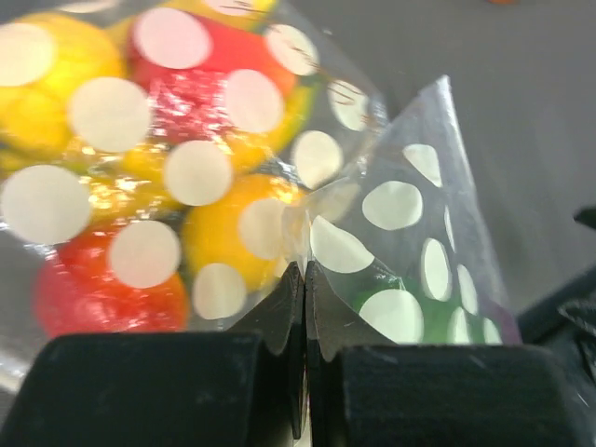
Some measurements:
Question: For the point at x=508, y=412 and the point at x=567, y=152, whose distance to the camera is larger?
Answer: point at x=567, y=152

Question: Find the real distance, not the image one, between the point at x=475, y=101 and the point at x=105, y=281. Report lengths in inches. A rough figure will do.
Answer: 14

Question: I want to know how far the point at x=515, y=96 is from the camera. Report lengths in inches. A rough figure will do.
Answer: 15

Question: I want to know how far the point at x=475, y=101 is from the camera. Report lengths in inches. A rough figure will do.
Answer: 14

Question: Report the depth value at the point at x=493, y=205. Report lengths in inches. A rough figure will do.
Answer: 14

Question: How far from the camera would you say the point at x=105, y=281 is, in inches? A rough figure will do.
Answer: 7

